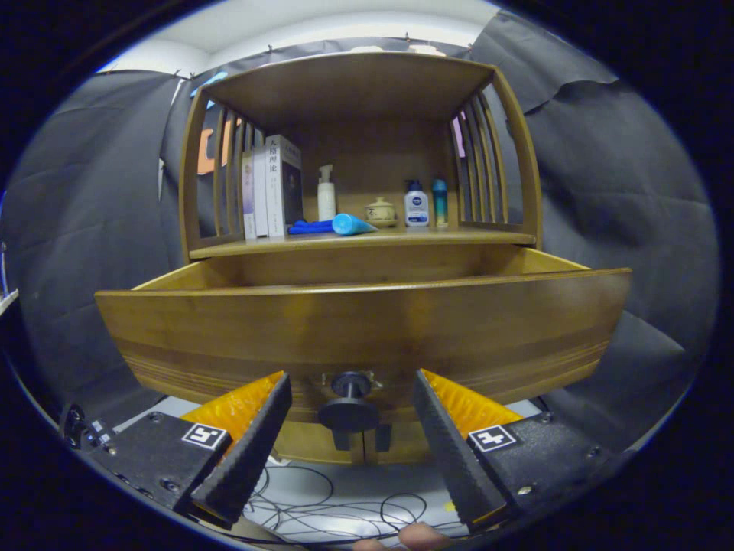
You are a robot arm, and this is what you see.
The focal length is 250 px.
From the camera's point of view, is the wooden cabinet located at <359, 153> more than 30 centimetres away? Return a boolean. True
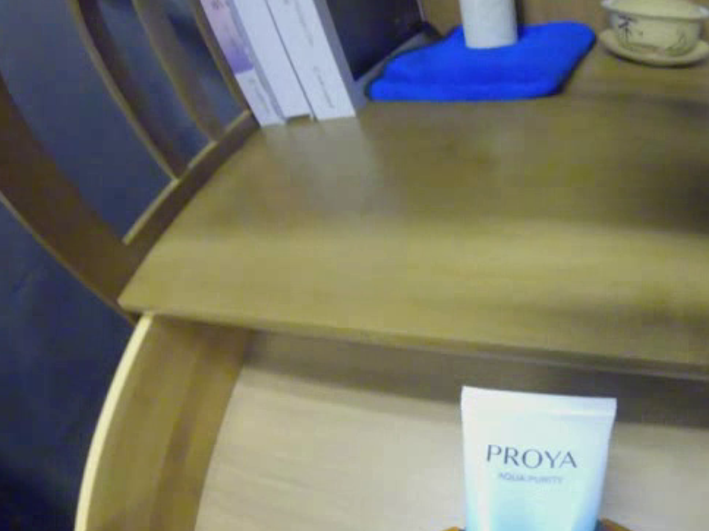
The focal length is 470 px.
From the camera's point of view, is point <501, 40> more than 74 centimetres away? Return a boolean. False
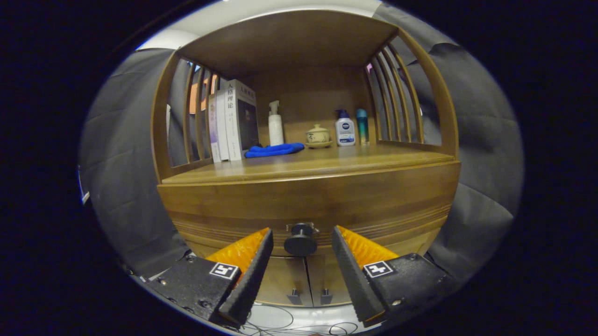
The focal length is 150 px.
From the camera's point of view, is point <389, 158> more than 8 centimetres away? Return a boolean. True
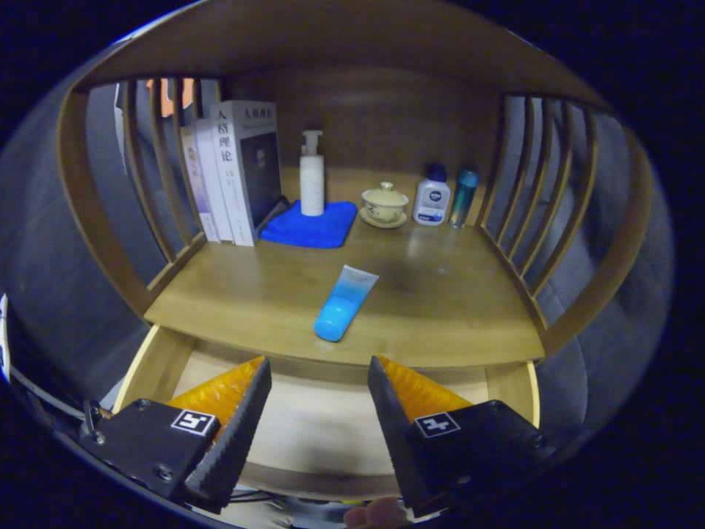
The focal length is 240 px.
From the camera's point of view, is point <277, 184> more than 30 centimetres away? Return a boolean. True
